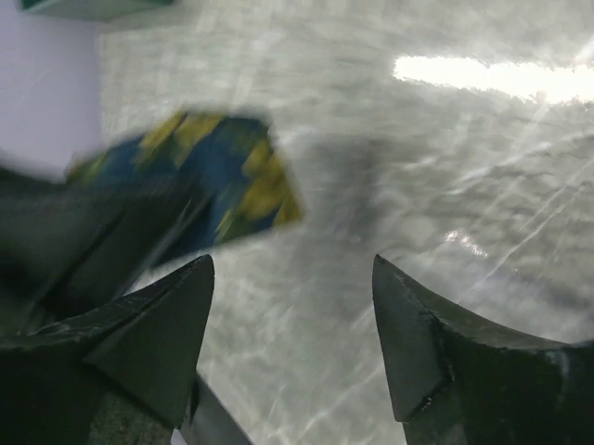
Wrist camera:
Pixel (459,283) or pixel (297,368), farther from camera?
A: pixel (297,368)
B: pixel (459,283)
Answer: A: pixel (297,368)
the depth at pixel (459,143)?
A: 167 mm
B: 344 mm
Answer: A: 167 mm
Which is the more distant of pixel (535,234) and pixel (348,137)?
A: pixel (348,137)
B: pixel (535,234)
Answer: A: pixel (348,137)
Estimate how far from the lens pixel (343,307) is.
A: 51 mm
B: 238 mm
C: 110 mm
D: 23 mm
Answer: B: 238 mm
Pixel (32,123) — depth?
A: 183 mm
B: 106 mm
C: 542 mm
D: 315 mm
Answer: C: 542 mm
